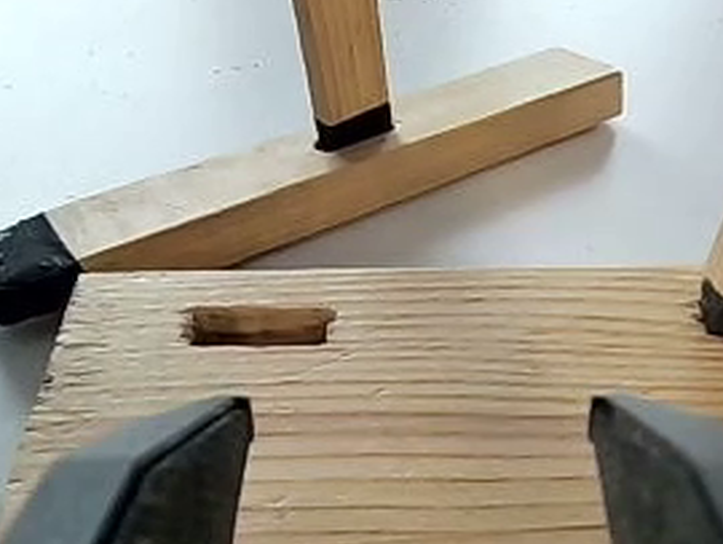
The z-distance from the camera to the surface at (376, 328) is 21.2cm.
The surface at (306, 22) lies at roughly 26.5cm from the camera.
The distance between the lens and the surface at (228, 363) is 20.7cm.
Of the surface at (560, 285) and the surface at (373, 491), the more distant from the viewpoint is the surface at (560, 285).
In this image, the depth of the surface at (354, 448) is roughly 18.3cm.
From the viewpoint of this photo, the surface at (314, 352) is 20.7cm away.
